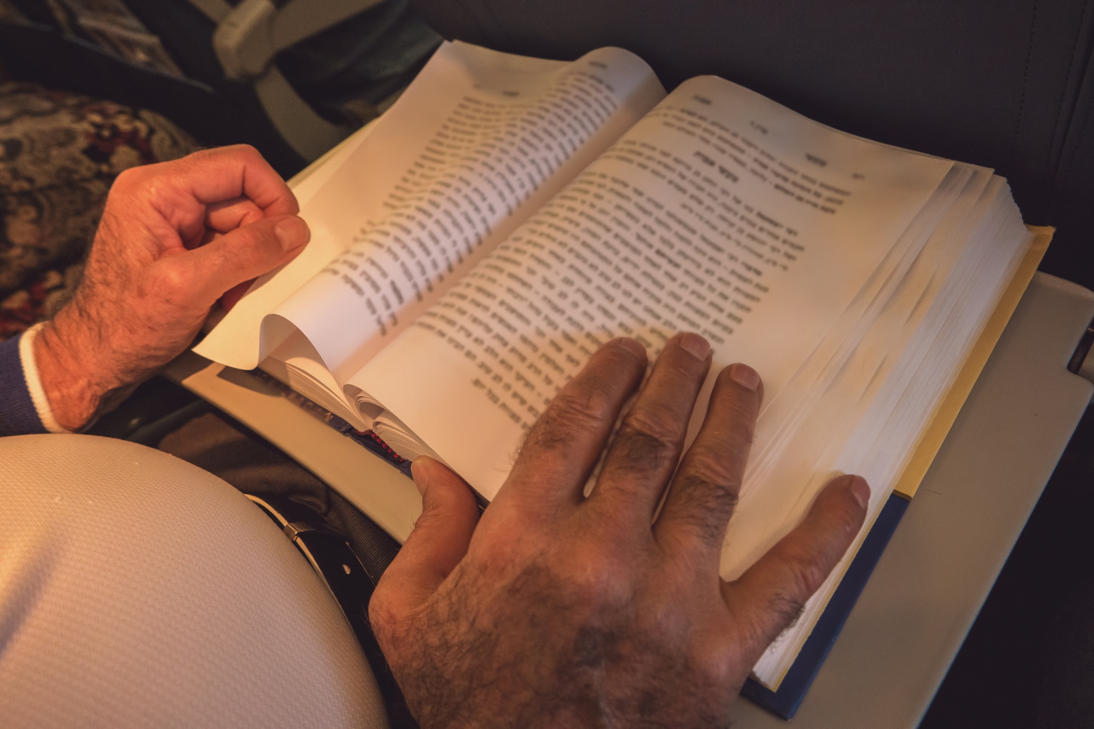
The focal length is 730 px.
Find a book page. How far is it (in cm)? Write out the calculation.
Location: (656, 265)
Endpoints: (380, 401), (941, 160)
Apparent span = √((941 - 380)² + (401 - 160)²) = 611 px
Physical span ≈ 23.9 cm
Depth = focal length × physical span / apparent span = 730 × 23.9 / 611 = 28.6 cm
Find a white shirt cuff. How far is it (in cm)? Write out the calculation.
Location: (36, 381)
Endpoints: (24, 332), (50, 431)
Apparent span = √((50 - 24)² + (431 - 332)²) = 102 px
Physical span ≈ 5.3 cm
Depth = focal length × physical span / apparent span = 730 × 5.3 / 102 = 37.9 cm
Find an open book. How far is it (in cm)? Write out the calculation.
Location: (629, 253)
Endpoints: (261, 279), (996, 299)
Apparent span = √((996 - 261)² + (299 - 279)²) = 735 px
Physical span ≈ 29.1 cm
Depth = focal length × physical span / apparent span = 730 × 29.1 / 735 = 28.9 cm
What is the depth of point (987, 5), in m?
0.24
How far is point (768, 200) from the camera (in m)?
0.30
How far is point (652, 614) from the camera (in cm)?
22.7
